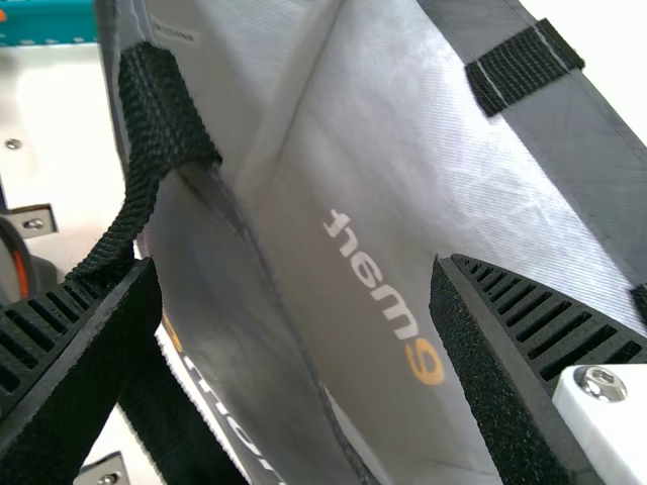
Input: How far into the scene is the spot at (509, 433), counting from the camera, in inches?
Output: Estimated at 2.7 in.
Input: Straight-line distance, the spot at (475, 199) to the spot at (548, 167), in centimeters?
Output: About 3.6 cm.
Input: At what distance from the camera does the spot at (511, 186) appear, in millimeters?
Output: I'd estimate 182 mm.
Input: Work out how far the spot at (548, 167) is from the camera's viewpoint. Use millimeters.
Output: Depth: 170 mm.
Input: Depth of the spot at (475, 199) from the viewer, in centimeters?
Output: Around 19.6 cm.
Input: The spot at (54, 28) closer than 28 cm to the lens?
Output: No
